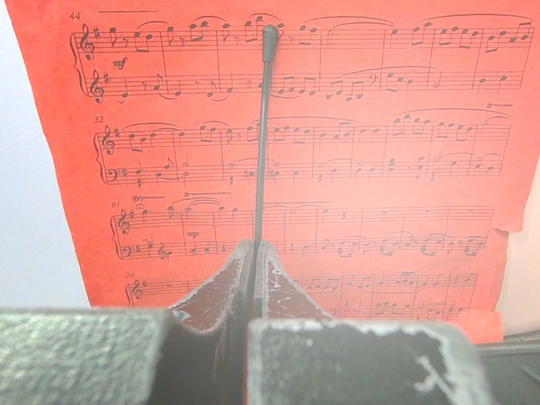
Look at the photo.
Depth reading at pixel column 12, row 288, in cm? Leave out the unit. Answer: 20.5
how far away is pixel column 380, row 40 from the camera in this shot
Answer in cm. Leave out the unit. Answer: 14.4
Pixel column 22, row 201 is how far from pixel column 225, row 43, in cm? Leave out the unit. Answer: 12.9
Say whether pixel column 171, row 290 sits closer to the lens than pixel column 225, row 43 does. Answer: No.
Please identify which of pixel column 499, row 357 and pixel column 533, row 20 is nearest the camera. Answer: pixel column 533, row 20
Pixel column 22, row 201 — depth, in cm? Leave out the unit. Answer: 18.2
